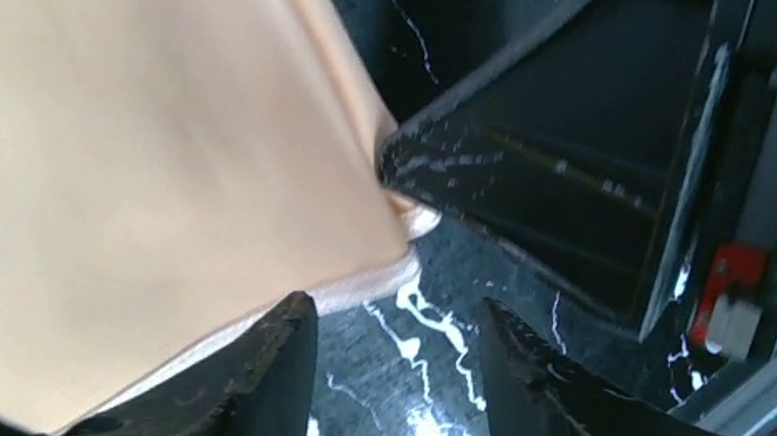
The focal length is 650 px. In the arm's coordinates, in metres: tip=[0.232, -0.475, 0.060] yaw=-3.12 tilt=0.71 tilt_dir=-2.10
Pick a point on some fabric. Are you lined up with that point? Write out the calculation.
Fabric: pixel (131, 119)
Spot straight below the gripper: (348, 265)
Error right in the image ≈ -0.052 m
Error up in the image ≈ 0.042 m
Image right, in the arm's axes = (cos(yaw), sin(yaw)) = (cos(-3.12), sin(-3.12)) = (-1.000, -0.022)
Image up, in the arm's axes = (-sin(yaw), cos(yaw)) = (0.022, -1.000)
Move = error right × image right + error up × image up = -0.052 × (-1.000, -0.022) + 0.042 × (0.022, -1.000) = (0.053, -0.041) m
Goal = tip + move = (0.232, -0.475) + (0.053, -0.041) = (0.285, -0.516) m
Length of the move = √(0.053² + (-0.041)²) = 0.067 m
Lined up (within 0.02 m)? 0.067 ≥ 0.02, so no
